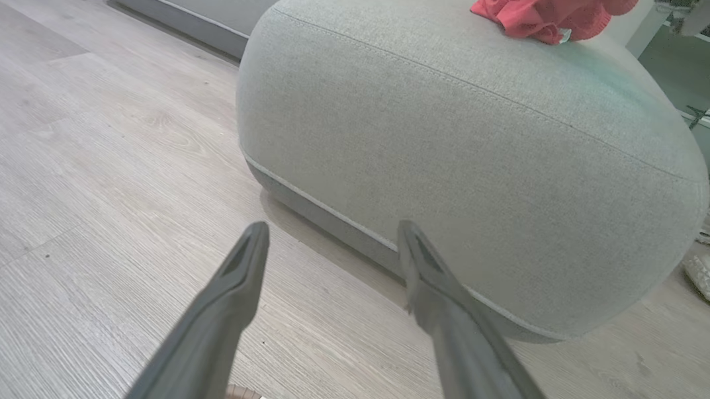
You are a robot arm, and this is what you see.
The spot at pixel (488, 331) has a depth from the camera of 6.9 centimetres.
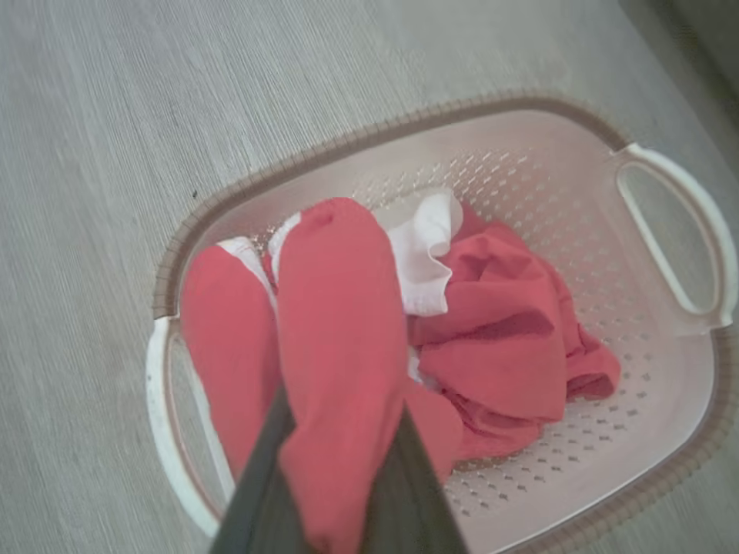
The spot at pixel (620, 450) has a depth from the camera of 22.5 centimetres.
